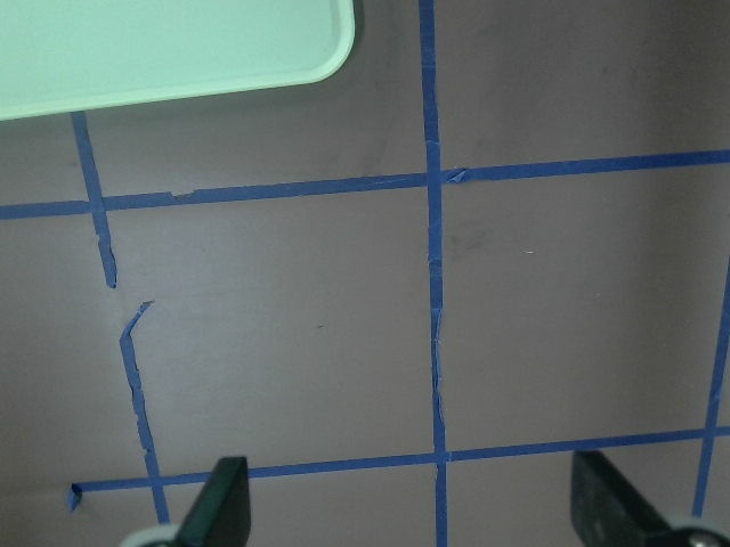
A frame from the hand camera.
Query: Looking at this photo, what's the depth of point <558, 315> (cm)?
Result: ~42.7 cm
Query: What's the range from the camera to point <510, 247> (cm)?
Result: ~40.7 cm
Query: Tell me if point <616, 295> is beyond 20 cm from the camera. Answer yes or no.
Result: yes
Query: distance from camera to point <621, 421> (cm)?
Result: ~46.0 cm
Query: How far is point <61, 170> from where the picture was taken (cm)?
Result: ~37.2 cm
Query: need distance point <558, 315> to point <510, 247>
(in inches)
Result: ~2.8 in
